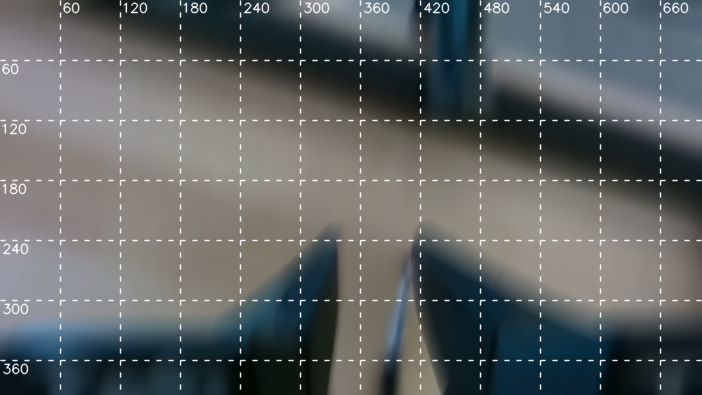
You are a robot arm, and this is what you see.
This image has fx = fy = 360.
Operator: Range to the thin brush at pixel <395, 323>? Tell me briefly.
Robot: Roughly 13.9 cm from the viewpoint.
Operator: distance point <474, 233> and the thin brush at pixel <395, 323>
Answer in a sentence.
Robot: It's about 4.9 cm.
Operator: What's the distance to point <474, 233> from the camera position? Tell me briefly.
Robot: Close to 14.9 cm.
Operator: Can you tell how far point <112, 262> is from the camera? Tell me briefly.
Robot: 13.5 cm.
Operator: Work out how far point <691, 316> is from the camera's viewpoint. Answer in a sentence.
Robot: I'd say 14.8 cm.
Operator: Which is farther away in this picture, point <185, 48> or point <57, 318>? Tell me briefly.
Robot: Probably point <185, 48>.
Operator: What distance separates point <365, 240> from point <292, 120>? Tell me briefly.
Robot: Approximately 6.0 cm.
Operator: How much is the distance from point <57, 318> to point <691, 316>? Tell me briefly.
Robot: About 25.1 cm.
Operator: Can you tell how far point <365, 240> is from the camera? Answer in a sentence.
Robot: It's 14.5 cm away.
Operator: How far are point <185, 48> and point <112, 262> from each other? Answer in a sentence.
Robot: They're about 9.4 cm apart.
